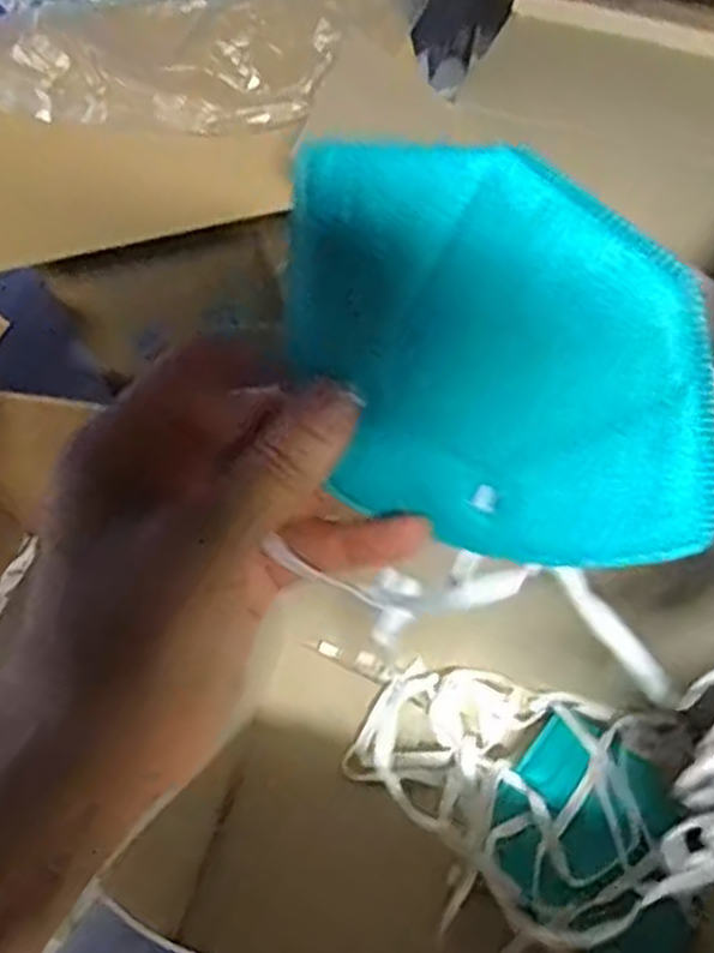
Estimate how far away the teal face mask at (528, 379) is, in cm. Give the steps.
Edges: (285, 348), (710, 348)
Real span: about 11.2 cm
Span in pixels = 710 - 285 = 425 px
Focal length: about 930 px
Depth = focal length * real span / span in pixels = 930 * 11.2 / 425 = 24.5 cm
